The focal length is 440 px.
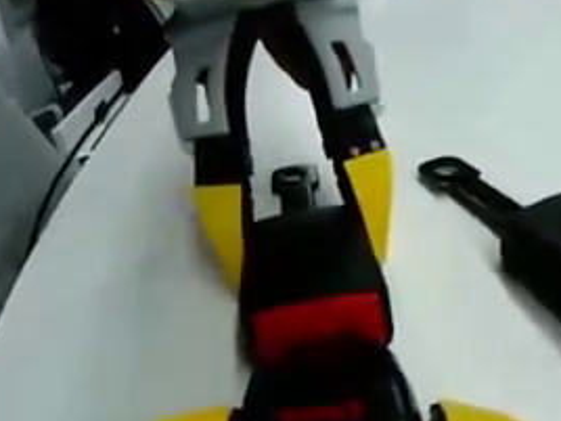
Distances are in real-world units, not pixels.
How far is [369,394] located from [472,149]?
0.647ft

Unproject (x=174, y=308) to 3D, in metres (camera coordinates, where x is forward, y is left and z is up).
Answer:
(0.191, 0.048, -0.044)

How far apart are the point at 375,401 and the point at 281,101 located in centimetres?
32.5

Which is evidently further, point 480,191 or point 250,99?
point 250,99

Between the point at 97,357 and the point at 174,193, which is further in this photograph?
the point at 174,193

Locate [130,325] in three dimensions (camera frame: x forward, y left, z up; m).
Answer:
(0.187, 0.068, -0.051)

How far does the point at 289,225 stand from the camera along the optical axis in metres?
0.179

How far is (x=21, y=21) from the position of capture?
185.9 cm

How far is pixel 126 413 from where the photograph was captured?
0.146 m

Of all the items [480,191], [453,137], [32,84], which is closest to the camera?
[480,191]

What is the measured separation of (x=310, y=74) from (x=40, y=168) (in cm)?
25.0

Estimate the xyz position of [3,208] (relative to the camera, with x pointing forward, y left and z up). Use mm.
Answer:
(280, 205, 2)

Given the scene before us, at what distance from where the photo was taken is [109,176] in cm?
32.9

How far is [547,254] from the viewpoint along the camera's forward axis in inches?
5.55

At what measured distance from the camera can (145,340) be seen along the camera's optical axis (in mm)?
177

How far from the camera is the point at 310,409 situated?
0.110m

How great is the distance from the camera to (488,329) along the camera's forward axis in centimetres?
14.6

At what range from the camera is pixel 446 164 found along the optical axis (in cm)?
23.9

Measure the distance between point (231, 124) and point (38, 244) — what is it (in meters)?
0.170

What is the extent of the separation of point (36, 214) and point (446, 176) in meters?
0.291

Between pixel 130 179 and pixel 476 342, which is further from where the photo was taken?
pixel 130 179

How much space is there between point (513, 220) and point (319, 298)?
9.1cm

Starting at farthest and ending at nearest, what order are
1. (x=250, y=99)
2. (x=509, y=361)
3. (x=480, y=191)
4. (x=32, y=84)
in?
(x=32, y=84) → (x=250, y=99) → (x=480, y=191) → (x=509, y=361)
